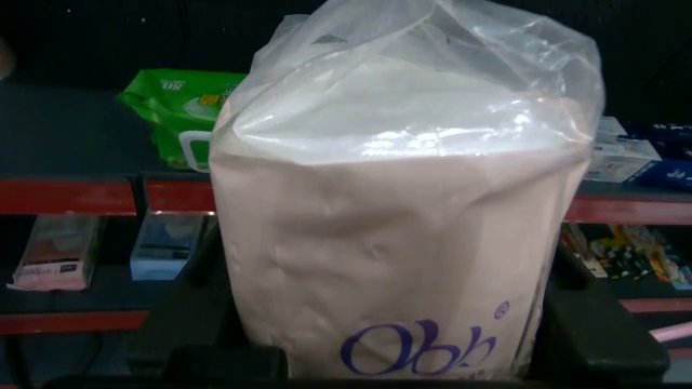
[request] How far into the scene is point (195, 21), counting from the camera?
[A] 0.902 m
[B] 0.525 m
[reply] [B]
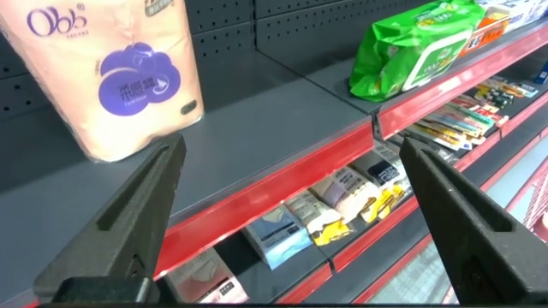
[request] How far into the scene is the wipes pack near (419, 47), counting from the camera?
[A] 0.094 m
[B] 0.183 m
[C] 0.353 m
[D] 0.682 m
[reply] [C]
